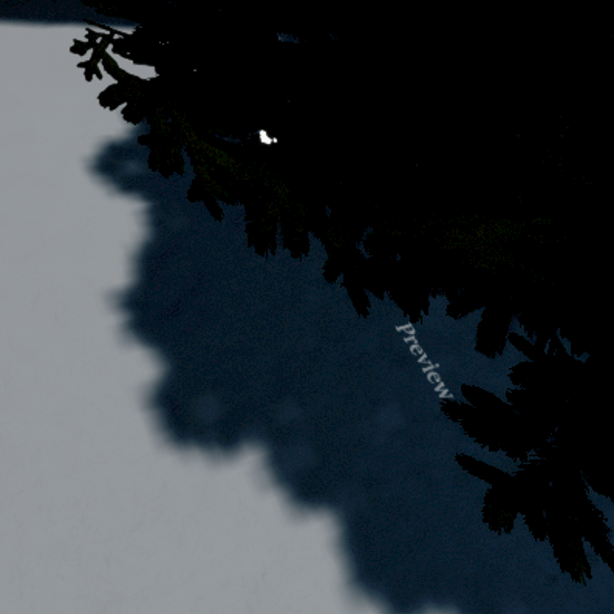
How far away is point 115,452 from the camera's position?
8.21 ft

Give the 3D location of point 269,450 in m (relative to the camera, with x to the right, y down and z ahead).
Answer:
(-0.20, 0.81, 2.68)

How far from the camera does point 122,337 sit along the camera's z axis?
295 centimetres

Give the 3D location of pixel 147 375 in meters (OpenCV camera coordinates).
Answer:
(-0.89, 0.40, 2.82)

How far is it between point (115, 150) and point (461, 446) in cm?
326

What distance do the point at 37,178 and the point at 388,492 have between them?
3.10 m

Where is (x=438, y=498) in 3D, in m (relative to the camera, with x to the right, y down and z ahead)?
(0.77, 1.12, 2.72)

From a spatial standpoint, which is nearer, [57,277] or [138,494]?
[138,494]

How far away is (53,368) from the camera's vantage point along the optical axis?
273 centimetres

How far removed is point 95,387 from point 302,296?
4.73ft

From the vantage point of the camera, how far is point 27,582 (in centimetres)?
207

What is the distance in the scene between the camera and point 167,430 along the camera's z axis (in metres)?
2.64

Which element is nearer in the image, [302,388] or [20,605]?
[20,605]

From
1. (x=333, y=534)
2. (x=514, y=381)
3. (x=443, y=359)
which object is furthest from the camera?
(x=443, y=359)

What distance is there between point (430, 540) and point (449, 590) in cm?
26

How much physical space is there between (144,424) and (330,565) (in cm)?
122

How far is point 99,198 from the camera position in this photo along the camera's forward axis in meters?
3.62

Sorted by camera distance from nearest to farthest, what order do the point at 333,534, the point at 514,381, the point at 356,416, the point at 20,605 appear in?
the point at 514,381
the point at 20,605
the point at 333,534
the point at 356,416

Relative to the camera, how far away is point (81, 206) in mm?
3515

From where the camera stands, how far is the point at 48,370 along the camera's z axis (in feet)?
8.92

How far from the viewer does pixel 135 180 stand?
3.79m

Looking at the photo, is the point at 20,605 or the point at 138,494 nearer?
the point at 20,605

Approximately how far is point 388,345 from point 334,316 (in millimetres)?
423
